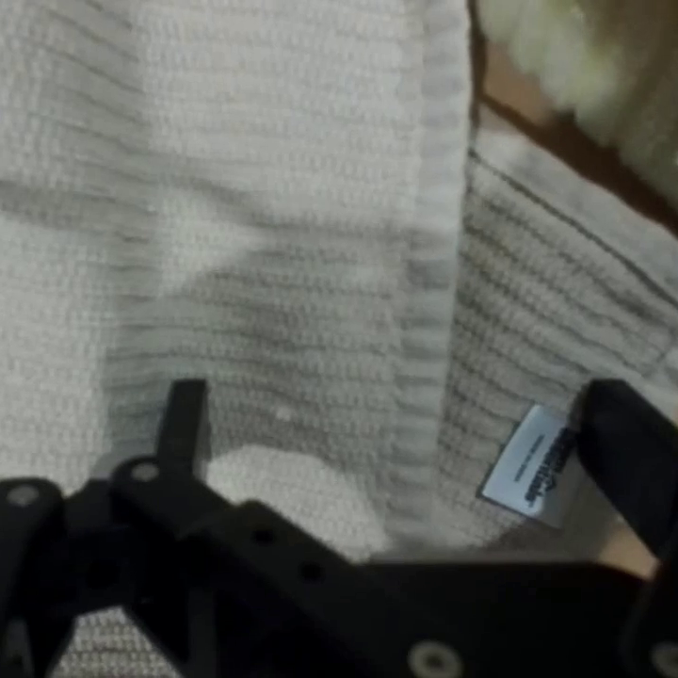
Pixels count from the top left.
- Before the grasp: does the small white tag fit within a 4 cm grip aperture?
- Yes
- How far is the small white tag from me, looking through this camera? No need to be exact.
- About 16 cm
